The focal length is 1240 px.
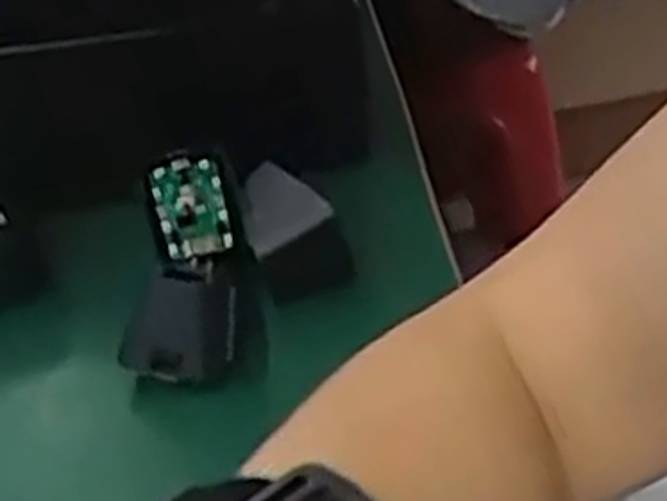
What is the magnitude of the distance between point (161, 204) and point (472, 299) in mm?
273

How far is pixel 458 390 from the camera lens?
0.330 meters

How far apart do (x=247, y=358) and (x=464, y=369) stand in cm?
19.6

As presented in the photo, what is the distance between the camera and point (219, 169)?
589mm

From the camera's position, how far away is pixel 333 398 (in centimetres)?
33.6

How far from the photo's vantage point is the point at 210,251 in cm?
55.9

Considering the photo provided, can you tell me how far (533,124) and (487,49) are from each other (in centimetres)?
19.8

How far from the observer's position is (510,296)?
1.104ft

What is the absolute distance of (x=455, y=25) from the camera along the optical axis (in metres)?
1.255

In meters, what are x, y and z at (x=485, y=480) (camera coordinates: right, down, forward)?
(0.041, 0.061, 0.328)

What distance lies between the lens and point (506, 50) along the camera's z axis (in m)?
1.341

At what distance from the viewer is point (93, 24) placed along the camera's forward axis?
2.577 ft

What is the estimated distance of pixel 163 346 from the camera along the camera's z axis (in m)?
0.509

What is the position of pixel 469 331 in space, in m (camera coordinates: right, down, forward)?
(0.037, 0.022, 0.336)

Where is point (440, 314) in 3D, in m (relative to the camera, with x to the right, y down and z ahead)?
(0.030, 0.018, 0.346)
